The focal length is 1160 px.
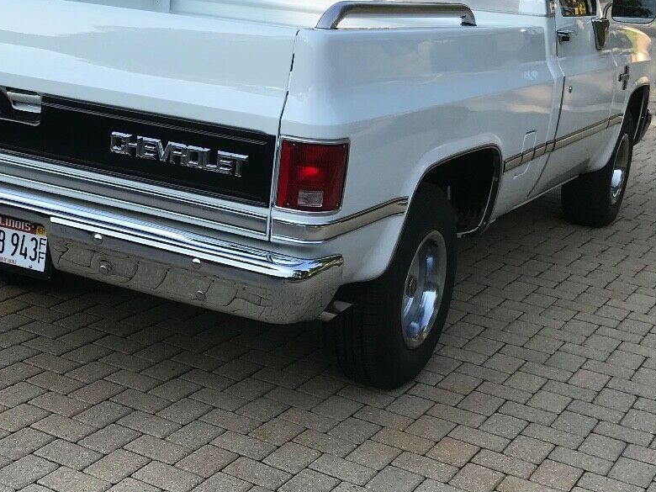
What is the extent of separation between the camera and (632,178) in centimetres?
970

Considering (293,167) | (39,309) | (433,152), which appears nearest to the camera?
(293,167)

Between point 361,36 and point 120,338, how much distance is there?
2.07 m

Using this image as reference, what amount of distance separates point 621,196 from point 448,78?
154 inches

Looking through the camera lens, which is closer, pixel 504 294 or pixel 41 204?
pixel 41 204

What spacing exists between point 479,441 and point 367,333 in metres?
0.60

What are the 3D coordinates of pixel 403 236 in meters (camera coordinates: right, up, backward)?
(0.29, 0.04, -4.57)

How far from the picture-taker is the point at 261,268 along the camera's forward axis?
384cm

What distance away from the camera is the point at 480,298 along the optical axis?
250 inches

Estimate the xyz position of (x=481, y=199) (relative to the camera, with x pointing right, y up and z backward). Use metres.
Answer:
(0.69, 0.21, -5.31)

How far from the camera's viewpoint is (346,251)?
4.08 meters

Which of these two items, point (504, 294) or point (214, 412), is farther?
point (504, 294)

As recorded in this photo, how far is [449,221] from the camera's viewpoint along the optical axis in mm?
4937

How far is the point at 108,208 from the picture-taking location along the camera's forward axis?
4.13 m

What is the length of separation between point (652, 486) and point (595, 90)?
276 centimetres

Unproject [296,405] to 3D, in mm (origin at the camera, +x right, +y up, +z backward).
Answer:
(-131, -653, -4790)

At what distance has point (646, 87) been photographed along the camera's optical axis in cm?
799

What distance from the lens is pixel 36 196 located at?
4253 millimetres

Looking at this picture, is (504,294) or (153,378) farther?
(504,294)

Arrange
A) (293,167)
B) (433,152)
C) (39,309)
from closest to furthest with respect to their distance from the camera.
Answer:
(293,167) < (433,152) < (39,309)

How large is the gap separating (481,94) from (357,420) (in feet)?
4.71

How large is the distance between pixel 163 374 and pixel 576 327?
7.35ft

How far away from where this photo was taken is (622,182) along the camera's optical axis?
8154 millimetres
